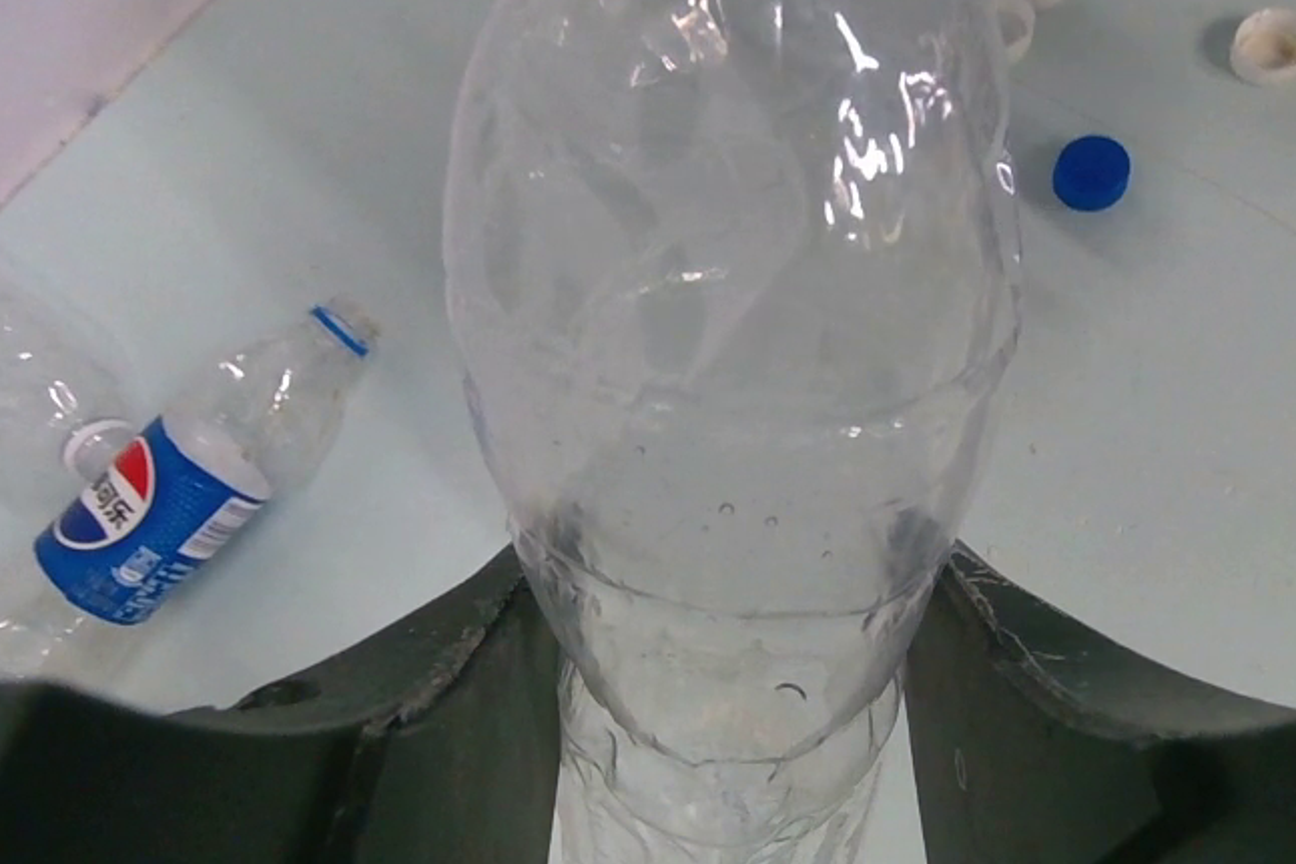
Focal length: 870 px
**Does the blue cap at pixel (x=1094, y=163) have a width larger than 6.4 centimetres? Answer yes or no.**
no

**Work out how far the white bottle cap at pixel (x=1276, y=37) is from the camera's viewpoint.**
36.1 centimetres

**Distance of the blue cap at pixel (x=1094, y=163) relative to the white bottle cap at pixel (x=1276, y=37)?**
9.7 centimetres

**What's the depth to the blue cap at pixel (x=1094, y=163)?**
35.6 centimetres

